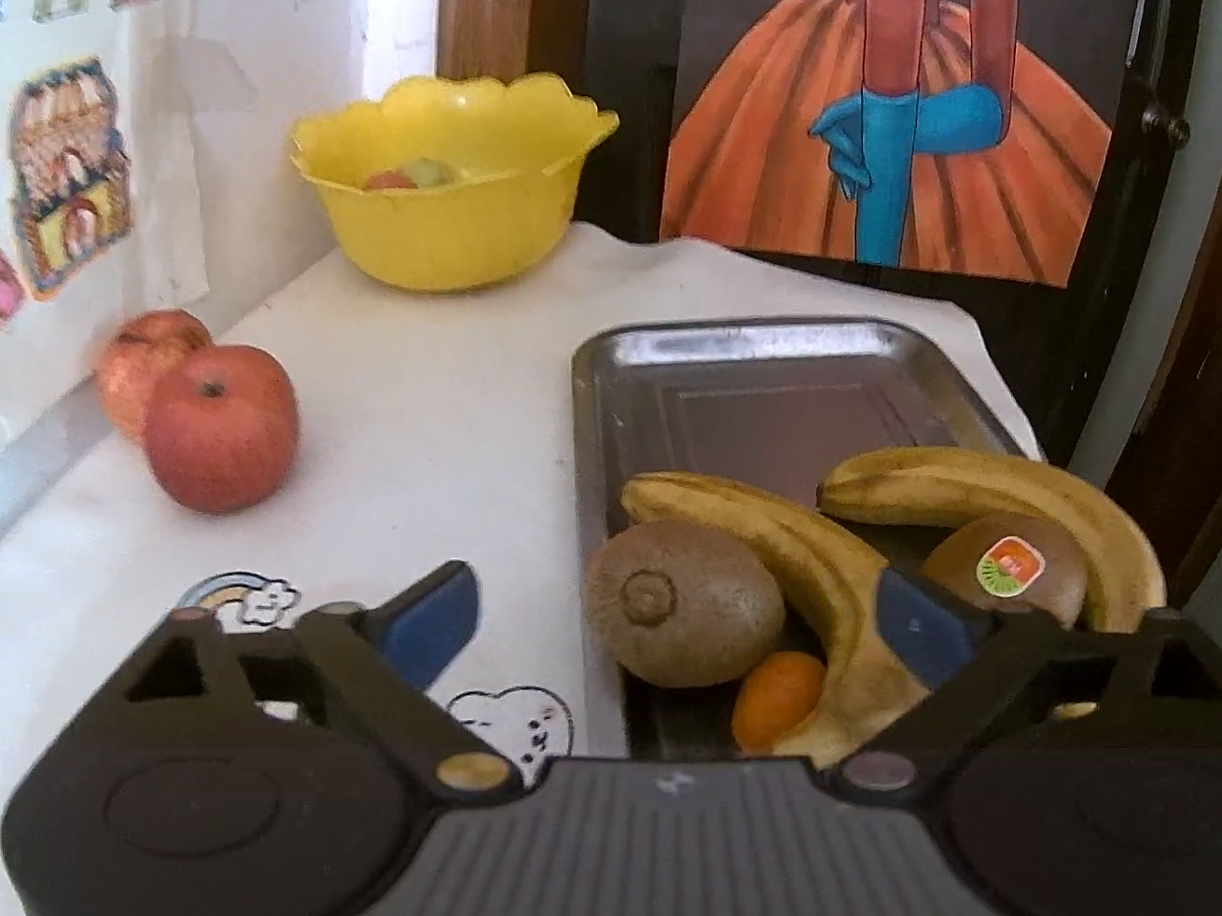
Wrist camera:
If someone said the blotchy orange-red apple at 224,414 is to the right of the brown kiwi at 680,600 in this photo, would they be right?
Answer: No
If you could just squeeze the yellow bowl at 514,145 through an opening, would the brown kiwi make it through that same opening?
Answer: Yes
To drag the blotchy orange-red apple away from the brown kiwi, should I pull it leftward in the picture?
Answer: Yes
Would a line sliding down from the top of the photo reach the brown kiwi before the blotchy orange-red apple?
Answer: No
